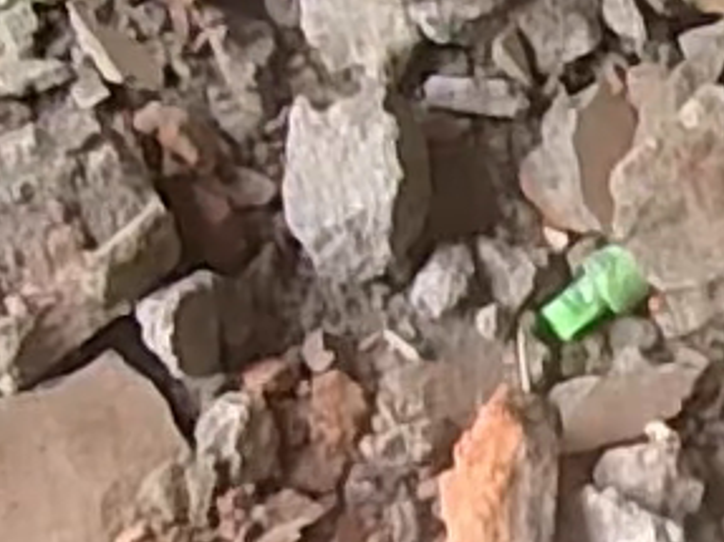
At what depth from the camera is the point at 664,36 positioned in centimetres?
46.0

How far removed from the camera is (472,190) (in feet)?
1.539

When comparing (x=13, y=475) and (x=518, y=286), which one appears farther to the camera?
(x=518, y=286)

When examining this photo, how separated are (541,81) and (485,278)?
65 millimetres

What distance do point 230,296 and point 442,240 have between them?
0.068 m

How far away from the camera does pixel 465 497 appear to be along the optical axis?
0.421 m

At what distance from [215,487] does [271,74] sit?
133mm

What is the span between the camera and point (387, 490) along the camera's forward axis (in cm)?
44.2

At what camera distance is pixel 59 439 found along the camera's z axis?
0.420m

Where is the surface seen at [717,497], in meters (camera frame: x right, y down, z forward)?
(0.107, 0.069, 0.442)

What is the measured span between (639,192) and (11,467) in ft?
0.630

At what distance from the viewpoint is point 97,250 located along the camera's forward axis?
1.376 ft

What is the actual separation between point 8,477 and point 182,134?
0.362ft

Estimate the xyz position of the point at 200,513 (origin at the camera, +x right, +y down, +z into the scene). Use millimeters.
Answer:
(-44, 67, 419)

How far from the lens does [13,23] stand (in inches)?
18.01

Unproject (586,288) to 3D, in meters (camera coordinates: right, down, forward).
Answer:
(0.069, 0.006, 0.455)

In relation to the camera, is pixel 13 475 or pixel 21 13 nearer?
pixel 13 475

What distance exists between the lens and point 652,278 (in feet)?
1.464

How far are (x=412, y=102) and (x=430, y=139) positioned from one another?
13 mm

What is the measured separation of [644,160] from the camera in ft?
1.418
